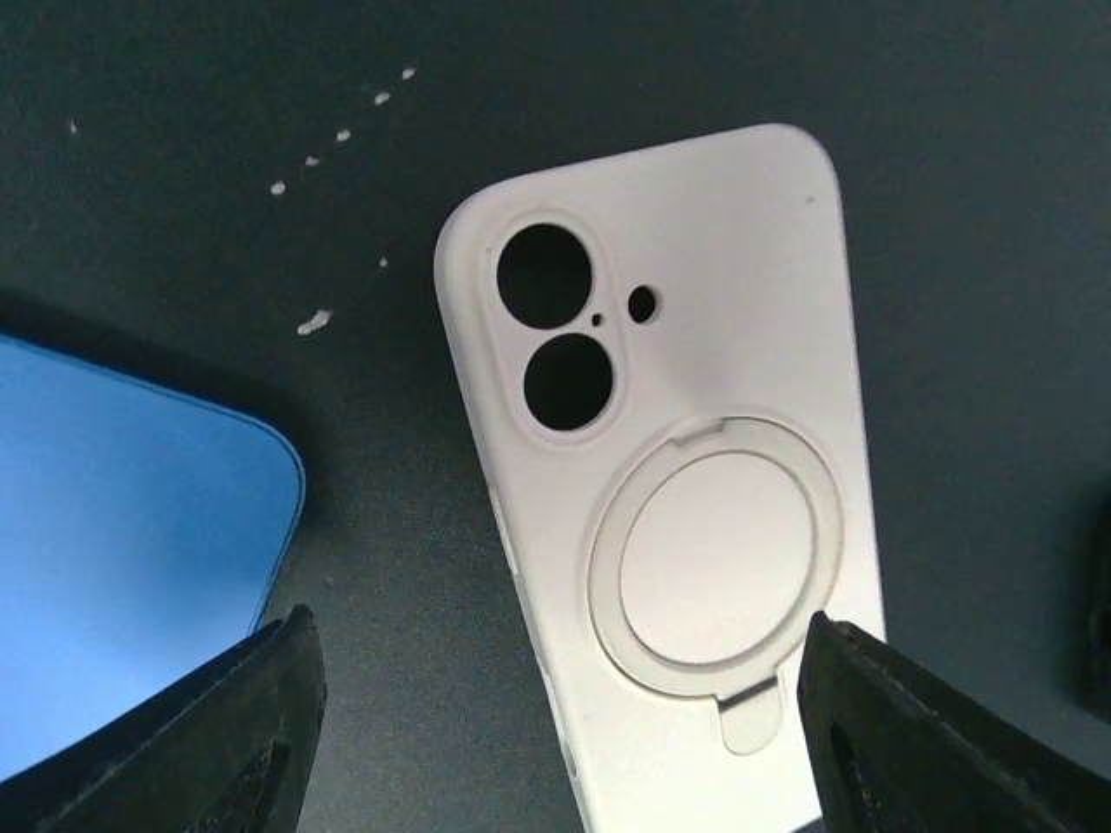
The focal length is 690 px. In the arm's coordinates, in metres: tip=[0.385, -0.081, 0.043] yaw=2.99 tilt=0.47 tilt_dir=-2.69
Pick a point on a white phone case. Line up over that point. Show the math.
White phone case: pixel (681, 530)
Spot straight below the gripper: (506, 586)
Gap right in the picture ≈ 0.032 m
Gap up in the picture ≈ 0.007 m
Picture right, in the arm's axes = (cos(yaw), sin(yaw)) = (cos(2.99), sin(2.99)) = (-0.989, 0.151)
Picture up, in the arm's axes = (-sin(yaw), cos(yaw)) = (-0.151, -0.989)
Move = gap right · picture right + gap up · picture up = 0.032 · (-0.989, 0.151) + 0.007 · (-0.151, -0.989) = (-0.033, -0.002) m
Goal = tip + move = (0.385, -0.081) + (-0.033, -0.002) = (0.352, -0.083) m
Distance to move = √((-0.033)² + (-0.002)²) = 0.033 m
Lined up before moving (within 0.02 m)? 0.033 ≥ 0.02, so no
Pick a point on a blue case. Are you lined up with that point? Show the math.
Blue case: pixel (151, 502)
Spot straight below the gripper: (506, 586)
Gap right in the picture ≈ -0.053 m
Gap up in the picture ≈ 0.020 m
Picture right, in the arm's axes = (cos(yaw), sin(yaw)) = (cos(2.99), sin(2.99)) = (-0.989, 0.151)
Picture up, in the arm's axes = (-sin(yaw), cos(yaw)) = (-0.151, -0.989)
Move = gap right · picture right + gap up · picture up = -0.053 · (-0.989, 0.151) + 0.020 · (-0.151, -0.989) = (0.049, -0.028) m
Goal = tip + move = (0.385, -0.081) + (0.049, -0.028) = (0.434, -0.109) m
Distance to move = √(0.049² + (-0.028)²) = 0.056 m
Lined up (within 0.02 m)? 0.056 ≥ 0.02, so no
